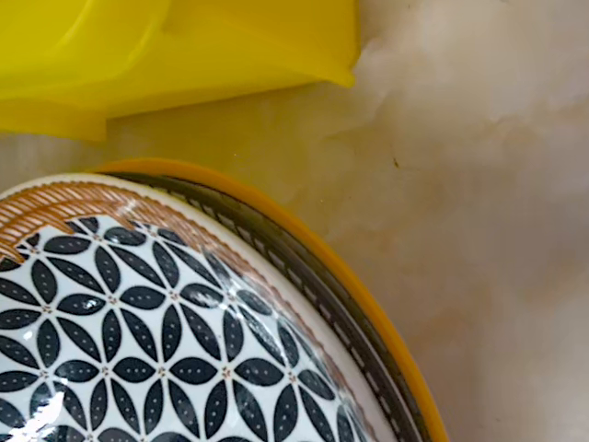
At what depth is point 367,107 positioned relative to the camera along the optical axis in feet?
0.600

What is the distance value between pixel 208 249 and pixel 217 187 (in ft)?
0.051

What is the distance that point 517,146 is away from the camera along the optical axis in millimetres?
158

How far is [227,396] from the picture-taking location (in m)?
0.188

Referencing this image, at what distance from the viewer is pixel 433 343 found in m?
0.172

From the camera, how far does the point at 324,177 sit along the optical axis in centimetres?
19.2

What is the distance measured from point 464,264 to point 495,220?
14mm

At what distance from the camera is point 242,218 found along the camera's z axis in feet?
0.491

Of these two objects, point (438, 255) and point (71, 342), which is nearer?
point (438, 255)

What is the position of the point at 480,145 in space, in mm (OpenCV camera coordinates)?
(50, -18, 163)

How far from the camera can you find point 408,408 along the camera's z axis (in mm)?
130

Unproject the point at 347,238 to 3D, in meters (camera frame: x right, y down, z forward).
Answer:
(0.017, 0.006, 0.188)

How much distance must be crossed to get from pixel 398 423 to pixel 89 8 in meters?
0.089

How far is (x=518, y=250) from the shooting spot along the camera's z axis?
0.517ft

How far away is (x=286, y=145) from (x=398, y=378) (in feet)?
0.294

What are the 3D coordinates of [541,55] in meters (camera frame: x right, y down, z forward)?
(0.062, -0.038, 0.154)

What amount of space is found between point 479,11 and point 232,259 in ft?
0.286

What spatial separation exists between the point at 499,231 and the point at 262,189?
7.9 centimetres

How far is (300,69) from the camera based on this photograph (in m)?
0.161
